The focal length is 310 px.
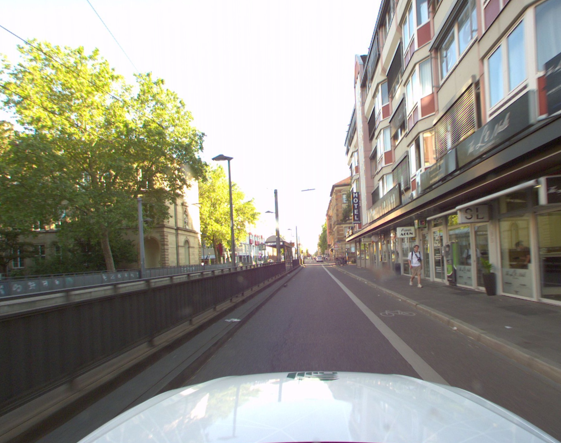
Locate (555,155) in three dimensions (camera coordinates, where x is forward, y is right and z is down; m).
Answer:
(5.39, 5.06, -1.21)

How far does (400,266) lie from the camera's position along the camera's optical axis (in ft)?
60.0

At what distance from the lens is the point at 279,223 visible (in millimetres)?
23495

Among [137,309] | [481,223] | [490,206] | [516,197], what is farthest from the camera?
[481,223]

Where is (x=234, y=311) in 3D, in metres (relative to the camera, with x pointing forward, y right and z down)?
(8.03, -1.18, 2.34)

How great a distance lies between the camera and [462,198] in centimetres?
954

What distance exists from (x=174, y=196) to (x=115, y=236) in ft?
26.3

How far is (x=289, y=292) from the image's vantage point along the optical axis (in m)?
13.4

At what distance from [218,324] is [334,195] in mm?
65842

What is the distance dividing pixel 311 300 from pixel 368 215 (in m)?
14.0

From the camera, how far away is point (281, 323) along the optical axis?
7.15m

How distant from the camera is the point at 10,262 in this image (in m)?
41.5

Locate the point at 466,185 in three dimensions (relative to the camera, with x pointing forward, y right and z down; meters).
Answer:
(8.38, 5.24, -1.01)

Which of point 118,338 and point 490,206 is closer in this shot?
point 118,338

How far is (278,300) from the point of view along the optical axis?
36.3ft

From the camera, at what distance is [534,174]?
669 cm

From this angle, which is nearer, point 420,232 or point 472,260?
point 472,260

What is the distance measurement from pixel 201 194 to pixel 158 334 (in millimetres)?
57157

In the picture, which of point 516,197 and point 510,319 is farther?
point 516,197

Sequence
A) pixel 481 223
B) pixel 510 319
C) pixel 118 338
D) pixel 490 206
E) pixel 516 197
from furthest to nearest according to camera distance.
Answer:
pixel 481 223, pixel 490 206, pixel 516 197, pixel 510 319, pixel 118 338

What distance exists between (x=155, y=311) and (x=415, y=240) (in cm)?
1402

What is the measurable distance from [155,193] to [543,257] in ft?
106

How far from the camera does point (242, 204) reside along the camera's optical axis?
60.3 m
